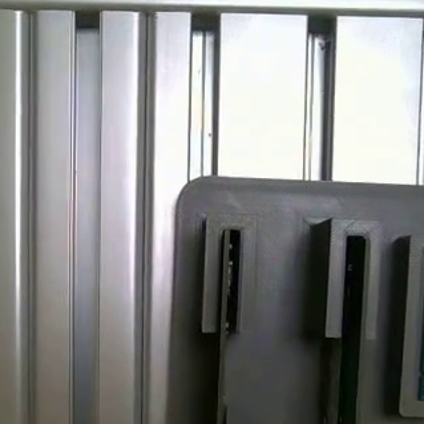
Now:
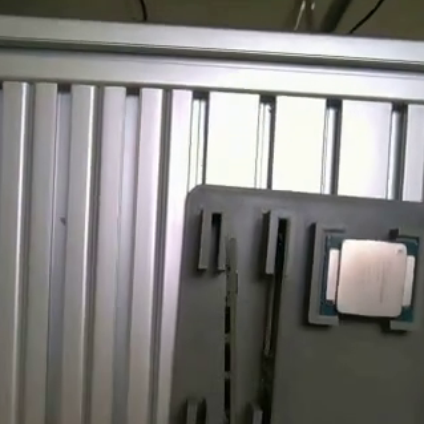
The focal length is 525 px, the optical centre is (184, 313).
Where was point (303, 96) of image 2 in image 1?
[384, 15]
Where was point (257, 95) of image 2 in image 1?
[303, 16]
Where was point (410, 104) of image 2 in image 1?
out of view
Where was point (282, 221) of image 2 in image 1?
[354, 240]
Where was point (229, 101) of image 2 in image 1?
[255, 28]
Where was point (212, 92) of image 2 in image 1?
[224, 14]
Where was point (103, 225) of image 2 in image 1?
[43, 247]
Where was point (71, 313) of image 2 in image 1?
out of view
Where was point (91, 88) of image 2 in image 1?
[15, 14]
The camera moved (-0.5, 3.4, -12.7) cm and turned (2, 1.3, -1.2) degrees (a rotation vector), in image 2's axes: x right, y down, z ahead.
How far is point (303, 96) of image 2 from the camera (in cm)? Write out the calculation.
Same point in image 1: (384, 15)
Lens distortion: too large to triangulate
Depth by eye ≈ 31.1 cm
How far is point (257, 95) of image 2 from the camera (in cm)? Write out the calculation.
Same point in image 1: (303, 16)
Lens distortion: small
Corrected for the turn = (303, 16) rotated by (-2, -1.3, 1.2) degrees = (294, 43)
Shift in y = 43 - 95 = -52 px
Pixels from centre = 43 - 313 = -270 px
Depth = (focal length * move down - pixels from centre * move ahead) / shift = (525 * 3.4 - (-270) * (-12.7)) / (-52) = (1785 - 3429) / (-52) = -1644 / (-52) = 31.6 cm
